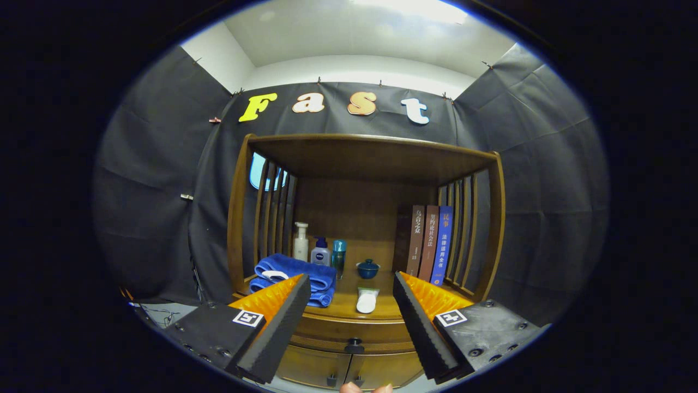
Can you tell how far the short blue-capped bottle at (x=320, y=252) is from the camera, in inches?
Approximately 19.9 in
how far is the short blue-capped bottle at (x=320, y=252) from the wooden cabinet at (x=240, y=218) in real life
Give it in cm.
Approximately 27.1 cm
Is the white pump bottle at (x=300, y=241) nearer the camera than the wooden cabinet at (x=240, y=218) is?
No
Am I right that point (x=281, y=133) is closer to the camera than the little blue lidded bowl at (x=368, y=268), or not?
No
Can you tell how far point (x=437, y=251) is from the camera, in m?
Approximately 0.435 m
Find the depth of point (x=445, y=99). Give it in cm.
Approximately 109.0 cm
